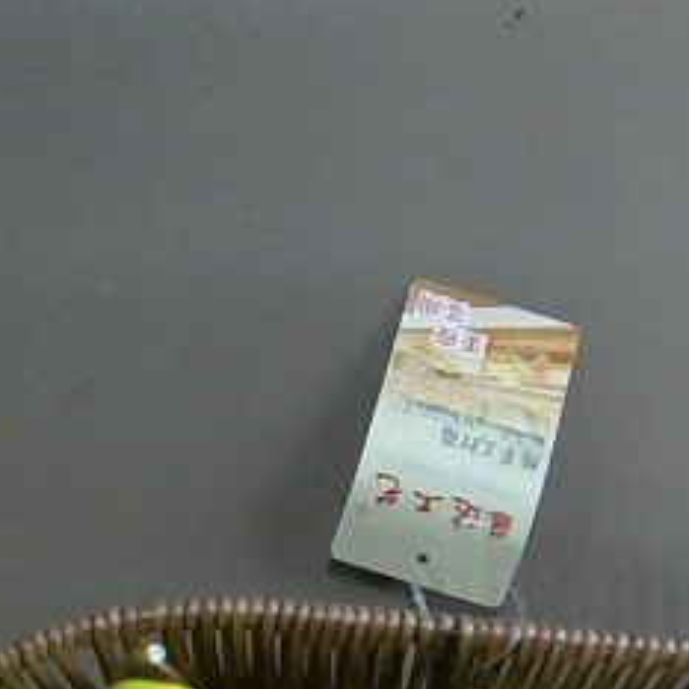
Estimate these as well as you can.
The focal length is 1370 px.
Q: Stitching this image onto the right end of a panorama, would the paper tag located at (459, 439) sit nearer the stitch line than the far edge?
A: No.
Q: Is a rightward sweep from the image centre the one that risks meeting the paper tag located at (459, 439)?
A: Yes.
